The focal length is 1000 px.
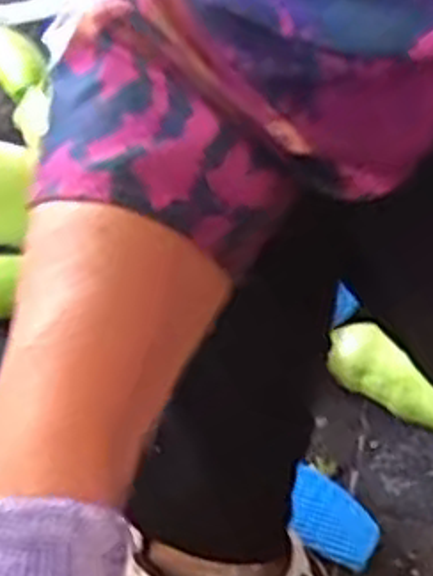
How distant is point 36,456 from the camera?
0.879 feet

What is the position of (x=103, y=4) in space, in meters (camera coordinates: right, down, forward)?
(-0.036, -0.089, 0.333)

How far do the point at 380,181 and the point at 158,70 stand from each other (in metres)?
0.09

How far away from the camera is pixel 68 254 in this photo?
30.5 centimetres

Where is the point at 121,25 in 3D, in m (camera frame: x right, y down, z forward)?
(-0.030, -0.081, 0.329)

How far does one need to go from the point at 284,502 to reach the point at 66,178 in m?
0.30

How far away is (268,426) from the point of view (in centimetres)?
55.5

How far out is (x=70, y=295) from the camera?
29.5 cm

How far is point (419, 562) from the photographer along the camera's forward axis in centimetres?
68.8

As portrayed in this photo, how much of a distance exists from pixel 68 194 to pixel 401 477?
1.565 feet

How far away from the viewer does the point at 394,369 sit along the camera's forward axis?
753 millimetres

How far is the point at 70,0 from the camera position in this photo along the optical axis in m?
1.06

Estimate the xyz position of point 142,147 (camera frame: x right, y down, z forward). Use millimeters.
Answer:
(-23, -43, 321)

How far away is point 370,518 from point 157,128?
1.406ft

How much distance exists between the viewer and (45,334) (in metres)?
0.28

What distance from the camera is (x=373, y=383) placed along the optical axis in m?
0.76
